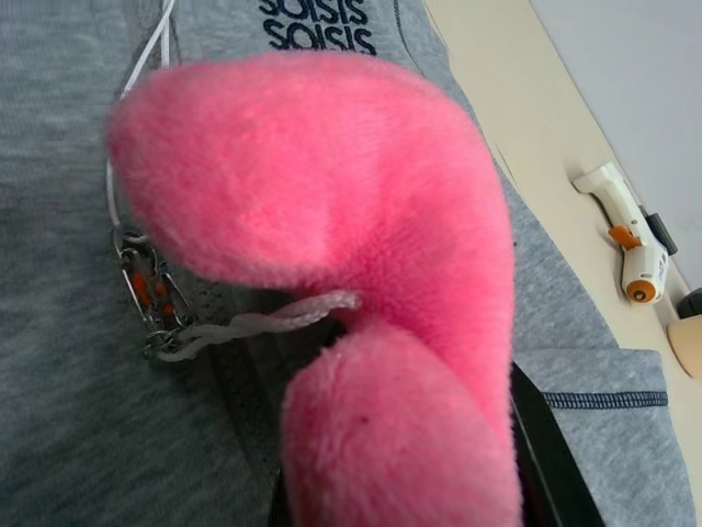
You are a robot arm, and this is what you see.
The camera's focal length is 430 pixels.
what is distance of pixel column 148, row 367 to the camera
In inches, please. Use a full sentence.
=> The camera is separated from pixel column 148, row 367 by 3.5 inches.
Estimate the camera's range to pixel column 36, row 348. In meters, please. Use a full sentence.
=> The camera is separated from pixel column 36, row 348 by 0.079 meters.
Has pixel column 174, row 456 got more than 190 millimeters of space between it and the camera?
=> No.
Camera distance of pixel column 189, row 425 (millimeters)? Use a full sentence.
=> In this image, the depth of pixel column 189, row 425 is roughly 88 millimeters.
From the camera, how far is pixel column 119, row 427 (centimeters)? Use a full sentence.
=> In camera coordinates, pixel column 119, row 427 has a depth of 8.2 centimeters.
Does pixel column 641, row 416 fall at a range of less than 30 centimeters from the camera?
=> Yes.
